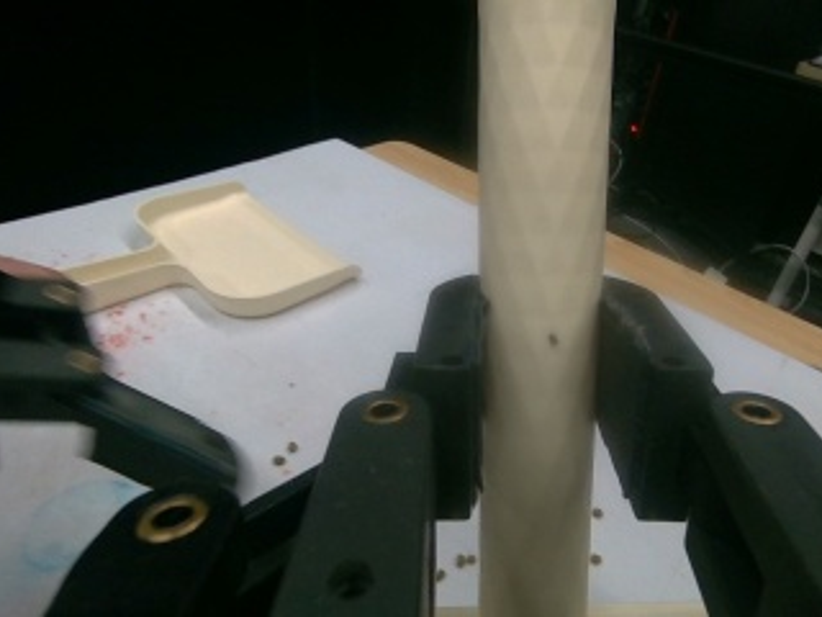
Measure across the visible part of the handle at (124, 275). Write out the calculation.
Real size: about 2.9 cm
Edge pixels: (119, 257), (130, 297)
Apparent size = sqrt((130 - 119)^2 + (297 - 257)^2) = 41 px
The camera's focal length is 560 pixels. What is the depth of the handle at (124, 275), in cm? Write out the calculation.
Depth = focal length * real size / apparent size = 560 * 2.9 / 41 = 39.6 cm
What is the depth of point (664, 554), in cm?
27.7
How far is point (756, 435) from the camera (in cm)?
6.8
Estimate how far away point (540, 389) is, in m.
0.093
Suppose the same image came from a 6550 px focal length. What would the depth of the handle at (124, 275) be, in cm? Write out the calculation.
Depth = focal length * real size / apparent size = 6550 * 2.9 / 41 = 463.3 cm
